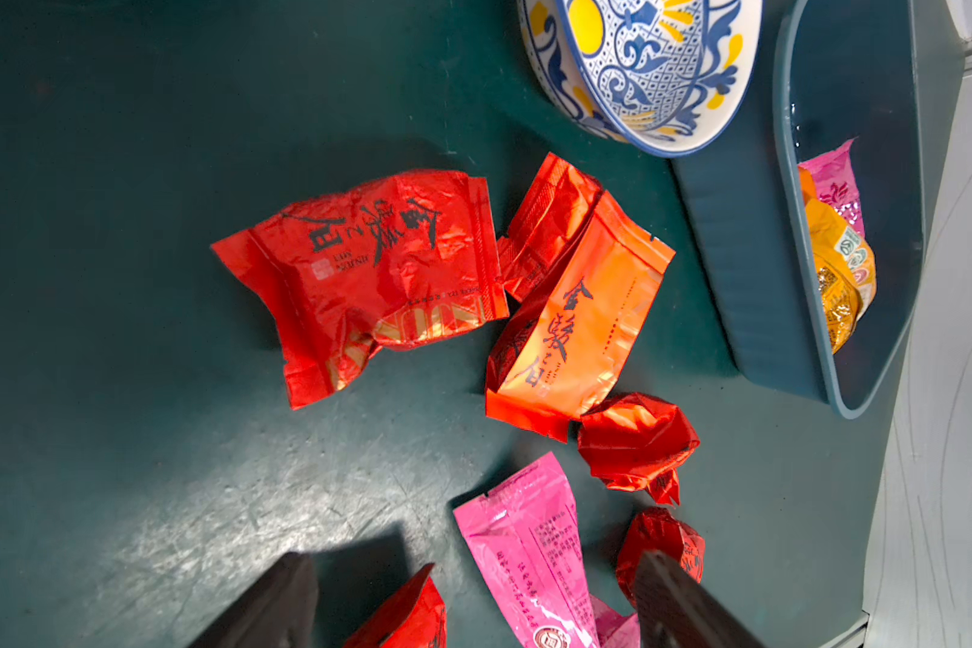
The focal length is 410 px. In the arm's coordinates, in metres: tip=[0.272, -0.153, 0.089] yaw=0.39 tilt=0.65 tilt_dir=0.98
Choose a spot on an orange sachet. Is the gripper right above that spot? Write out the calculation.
Orange sachet: pixel (561, 351)
Where the gripper would land: (371, 463)
Offset right in the picture ≈ 0.074 m
Offset up in the picture ≈ 0.040 m
Picture right, in the arm's axes = (cos(yaw), sin(yaw)) = (cos(0.39), sin(0.39)) = (0.925, 0.380)
Picture up, in the arm's axes = (-sin(yaw), cos(yaw)) = (-0.380, 0.925)
Move = offset right × picture right + offset up × picture up = 0.074 × (0.925, 0.380) + 0.040 × (-0.380, 0.925) = (0.053, 0.065) m
Target = tip + move = (0.272, -0.153) + (0.053, 0.065) = (0.325, -0.088) m
Distance to move = √(0.053² + 0.065²) = 0.084 m
Lined up (within 0.02 m)? 0.084 ≥ 0.02, so no
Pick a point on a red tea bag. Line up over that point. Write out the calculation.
Red tea bag: pixel (371, 267)
Where the gripper would land: (371, 463)
Offset right in the picture ≈ -0.006 m
Offset up in the picture ≈ 0.070 m
Picture right, in the arm's axes = (cos(yaw), sin(yaw)) = (cos(0.39), sin(0.39)) = (0.925, 0.380)
Picture up, in the arm's axes = (-sin(yaw), cos(yaw)) = (-0.380, 0.925)
Move = offset right × picture right + offset up × picture up = -0.006 × (0.925, 0.380) + 0.070 × (-0.380, 0.925) = (-0.032, 0.062) m
Target = tip + move = (0.272, -0.153) + (-0.032, 0.062) = (0.240, -0.091) m
Distance to move = √((-0.032)² + 0.062²) = 0.070 m
Lined up before moving (within 0.02 m)? 0.070 ≥ 0.02, so no
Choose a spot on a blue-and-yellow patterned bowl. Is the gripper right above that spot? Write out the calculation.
Blue-and-yellow patterned bowl: pixel (642, 66)
Where the gripper would land: (371, 463)
Offset right in the picture ≈ 0.128 m
Offset up in the picture ≈ 0.161 m
Picture right, in the arm's axes = (cos(yaw), sin(yaw)) = (cos(0.39), sin(0.39)) = (0.925, 0.380)
Picture up, in the arm's axes = (-sin(yaw), cos(yaw)) = (-0.380, 0.925)
Move = offset right × picture right + offset up × picture up = 0.128 × (0.925, 0.380) + 0.161 × (-0.380, 0.925) = (0.057, 0.198) m
Target = tip + move = (0.272, -0.153) + (0.057, 0.198) = (0.329, 0.045) m
Distance to move = √(0.057² + 0.198²) = 0.206 m
Lined up (within 0.02 m)? 0.206 ≥ 0.02, so no
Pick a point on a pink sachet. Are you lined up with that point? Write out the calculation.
Pink sachet: pixel (831, 169)
Where the gripper would land: (371, 463)
Offset right in the picture ≈ 0.271 m
Offset up in the picture ≈ 0.132 m
Picture right, in the arm's axes = (cos(yaw), sin(yaw)) = (cos(0.39), sin(0.39)) = (0.925, 0.380)
Picture up, in the arm's axes = (-sin(yaw), cos(yaw)) = (-0.380, 0.925)
Move = offset right × picture right + offset up × picture up = 0.271 × (0.925, 0.380) + 0.132 × (-0.380, 0.925) = (0.201, 0.225) m
Target = tip + move = (0.272, -0.153) + (0.201, 0.225) = (0.473, 0.072) m
Distance to move = √(0.201² + 0.225²) = 0.302 m
Lined up (within 0.02 m)? 0.302 ≥ 0.02, so no
